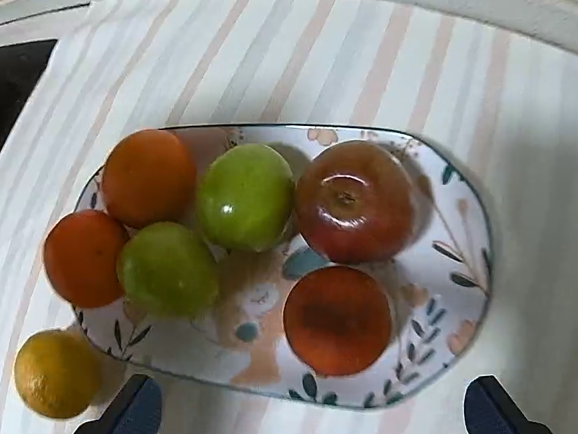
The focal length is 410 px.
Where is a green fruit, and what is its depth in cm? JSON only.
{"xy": [168, 269], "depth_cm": 21.0}
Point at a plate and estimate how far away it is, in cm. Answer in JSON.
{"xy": [438, 285], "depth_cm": 22.2}
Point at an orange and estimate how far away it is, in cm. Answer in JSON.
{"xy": [149, 173], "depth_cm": 22.3}
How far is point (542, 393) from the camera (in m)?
0.208
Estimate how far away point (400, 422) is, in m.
0.221
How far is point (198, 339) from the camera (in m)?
0.242
